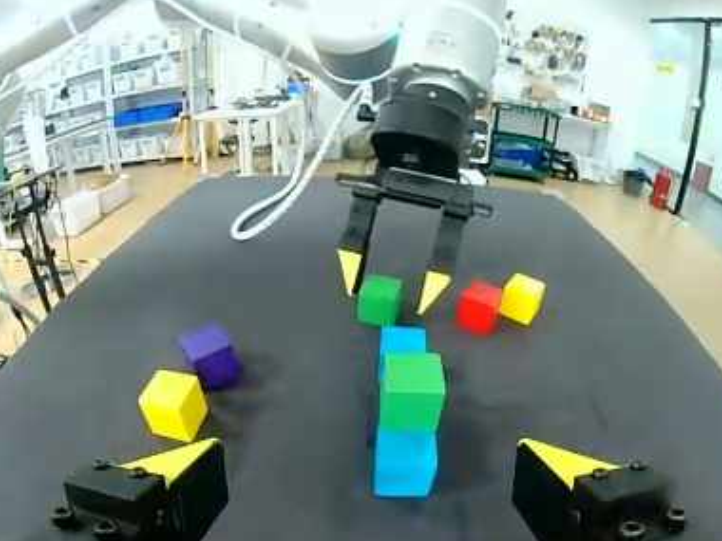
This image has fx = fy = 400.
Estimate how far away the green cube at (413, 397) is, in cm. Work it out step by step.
Physical size ≈ 3.9 cm
Edges: (413, 354), (413, 429)
Apparent size = 429 − 354 = 75 px
Depth = focal length × physical size / apparent size = 400 × 3.9 / 75 = 20.8 cm
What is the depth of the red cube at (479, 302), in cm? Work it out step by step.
Physical size ≈ 4.0 cm
Edges: (474, 330), (483, 284)
Apparent size = √((483 − 474)² + (330 − 284)²) = 47 px
Depth = focal length × physical size / apparent size = 400 × 4.0 / 47 = 34.0 cm
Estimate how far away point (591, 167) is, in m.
4.01
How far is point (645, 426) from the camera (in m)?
0.24
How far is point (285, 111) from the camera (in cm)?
210.6
